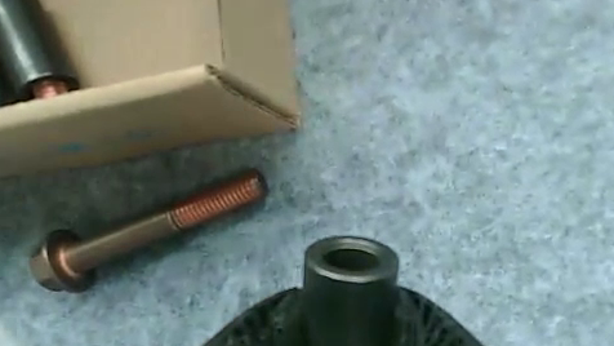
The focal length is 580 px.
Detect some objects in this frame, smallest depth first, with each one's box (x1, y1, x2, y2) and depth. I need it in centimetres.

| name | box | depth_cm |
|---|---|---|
| copper-colored bolt | [30, 169, 268, 292] | 17.7 |
| copper-colored bolt | [31, 79, 70, 99] | 18.1 |

